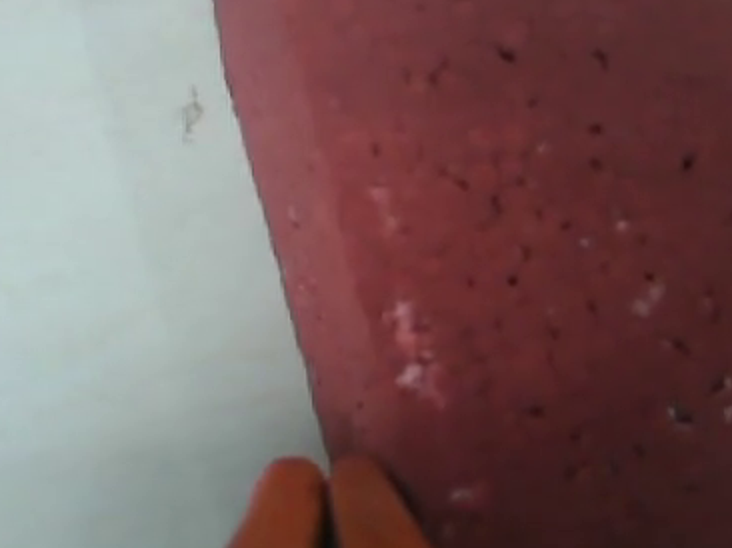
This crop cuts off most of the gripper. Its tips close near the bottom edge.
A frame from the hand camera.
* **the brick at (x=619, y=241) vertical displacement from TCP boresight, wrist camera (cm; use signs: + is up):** 3.6
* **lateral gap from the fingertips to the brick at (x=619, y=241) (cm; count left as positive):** -3.3
